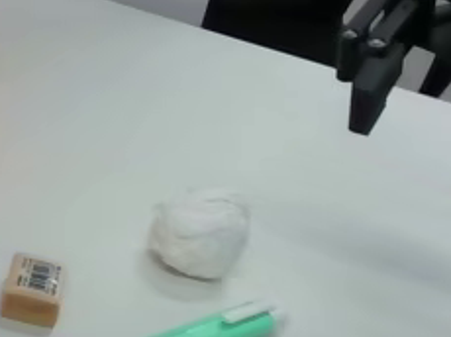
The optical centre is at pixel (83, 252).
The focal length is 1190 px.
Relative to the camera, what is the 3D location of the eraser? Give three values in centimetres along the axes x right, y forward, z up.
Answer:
[-1.9, 45.6, -1.4]
